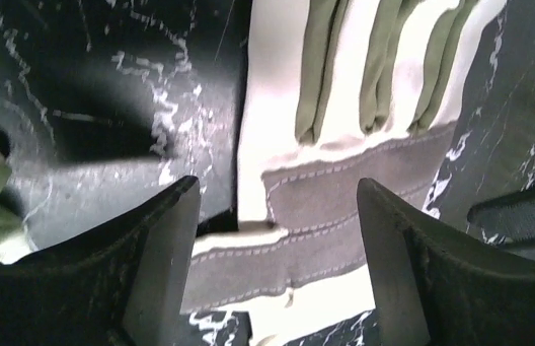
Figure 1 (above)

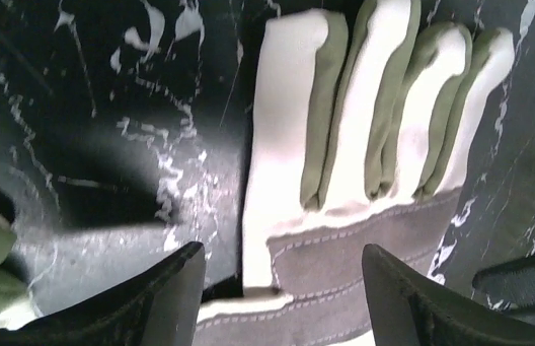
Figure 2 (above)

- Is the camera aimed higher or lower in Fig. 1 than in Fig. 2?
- lower
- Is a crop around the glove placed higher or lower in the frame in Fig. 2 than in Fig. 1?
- lower
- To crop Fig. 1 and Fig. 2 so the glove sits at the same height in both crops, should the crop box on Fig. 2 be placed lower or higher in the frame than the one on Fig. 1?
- lower
